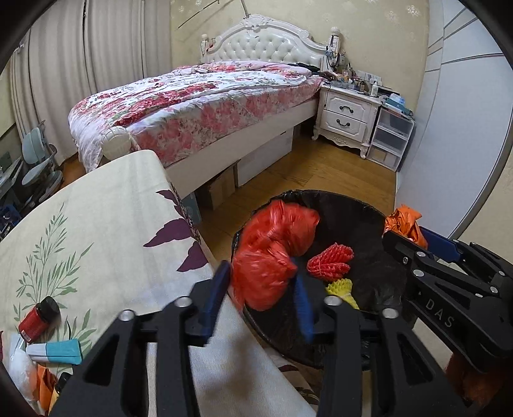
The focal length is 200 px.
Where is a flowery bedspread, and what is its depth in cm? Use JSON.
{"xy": [175, 113], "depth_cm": 55.5}
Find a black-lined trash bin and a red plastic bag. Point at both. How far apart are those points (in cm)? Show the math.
Black-lined trash bin: pixel (349, 222), depth ≈ 31.5 cm
Red plastic bag: pixel (282, 230), depth ≈ 11.4 cm
Difference across the image ≈ 14.5 cm
Depth difference = 31.5 - 11.4 = 20.1 cm
Distance = √(difference across the image² + depth difference²) = √(14.5² + 20.1²) = 24.8 cm
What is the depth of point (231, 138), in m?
0.86
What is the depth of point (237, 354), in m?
0.11
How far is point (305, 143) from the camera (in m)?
1.67
